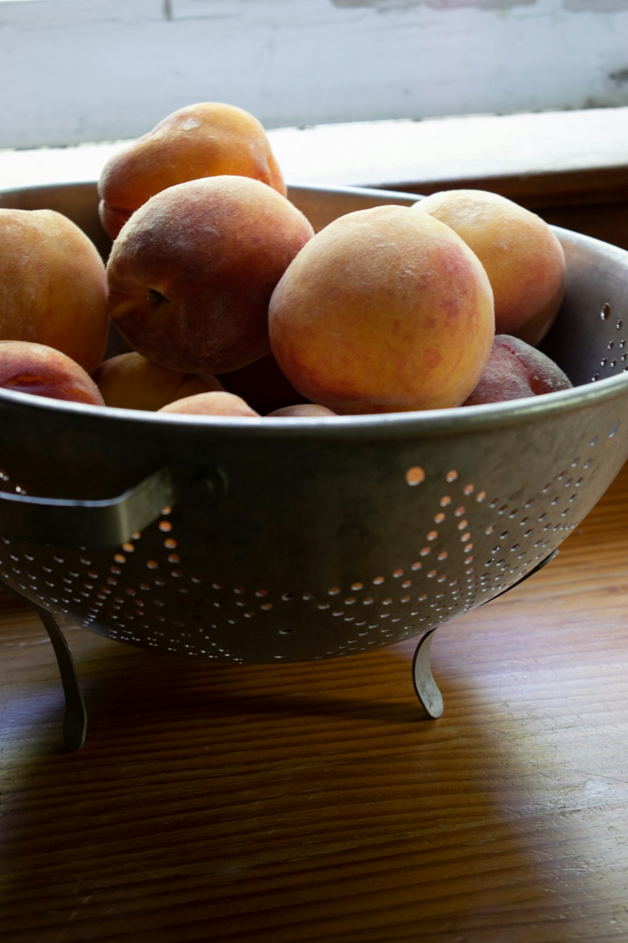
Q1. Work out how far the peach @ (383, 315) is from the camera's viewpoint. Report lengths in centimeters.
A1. 44.0

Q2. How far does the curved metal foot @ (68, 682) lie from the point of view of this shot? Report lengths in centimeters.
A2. 48.6

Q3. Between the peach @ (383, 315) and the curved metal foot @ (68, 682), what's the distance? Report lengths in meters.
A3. 0.171

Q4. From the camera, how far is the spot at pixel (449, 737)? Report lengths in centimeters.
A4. 49.7

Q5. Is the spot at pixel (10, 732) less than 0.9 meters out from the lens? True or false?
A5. true

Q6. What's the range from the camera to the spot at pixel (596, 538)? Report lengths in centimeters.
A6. 61.9

